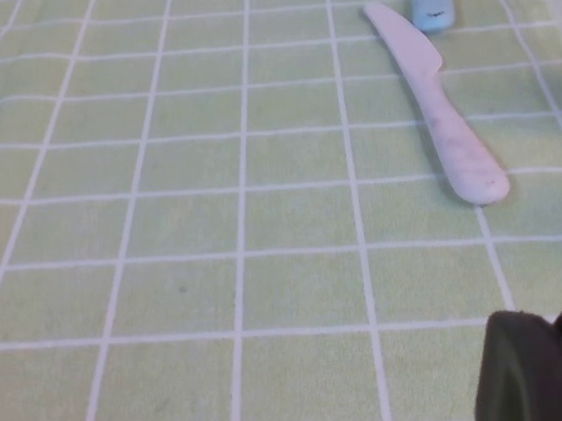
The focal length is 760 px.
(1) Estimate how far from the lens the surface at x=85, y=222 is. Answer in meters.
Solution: 0.346 m.
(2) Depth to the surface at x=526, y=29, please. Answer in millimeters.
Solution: 427 mm.
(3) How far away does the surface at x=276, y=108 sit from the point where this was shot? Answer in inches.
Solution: 15.6 in.
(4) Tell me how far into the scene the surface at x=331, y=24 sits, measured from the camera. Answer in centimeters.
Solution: 45.4 cm.
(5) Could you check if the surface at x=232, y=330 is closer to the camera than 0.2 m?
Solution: Nope.
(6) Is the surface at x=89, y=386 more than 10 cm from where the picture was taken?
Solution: Yep.
